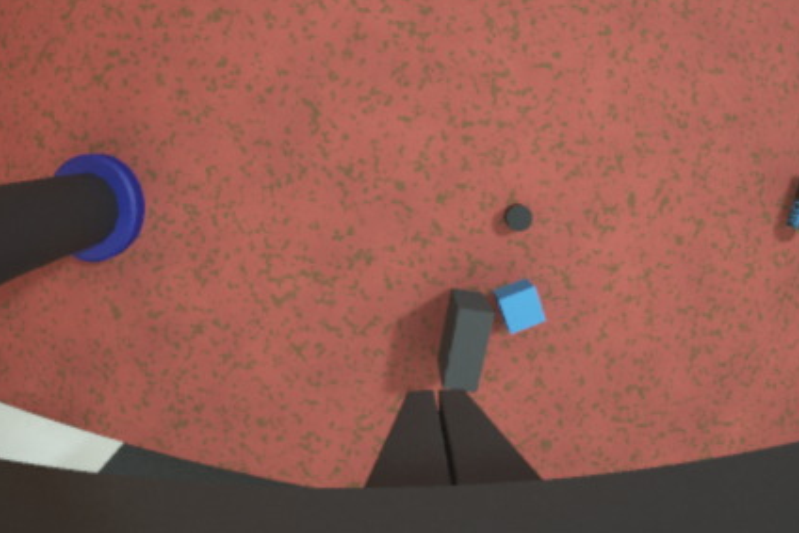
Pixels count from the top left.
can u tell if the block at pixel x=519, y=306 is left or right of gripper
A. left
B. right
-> B
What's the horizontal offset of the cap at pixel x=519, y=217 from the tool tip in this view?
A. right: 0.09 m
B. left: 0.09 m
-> A
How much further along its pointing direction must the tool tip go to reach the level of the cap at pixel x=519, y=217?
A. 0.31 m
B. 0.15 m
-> A
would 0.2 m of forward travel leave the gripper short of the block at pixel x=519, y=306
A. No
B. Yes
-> B
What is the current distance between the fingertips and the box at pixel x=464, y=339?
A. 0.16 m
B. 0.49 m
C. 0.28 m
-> C
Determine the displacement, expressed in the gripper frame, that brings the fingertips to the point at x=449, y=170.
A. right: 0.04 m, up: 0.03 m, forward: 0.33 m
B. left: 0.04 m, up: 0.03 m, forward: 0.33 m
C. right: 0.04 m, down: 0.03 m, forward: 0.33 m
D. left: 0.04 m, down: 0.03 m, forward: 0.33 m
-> A
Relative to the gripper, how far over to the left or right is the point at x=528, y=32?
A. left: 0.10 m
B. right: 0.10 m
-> B
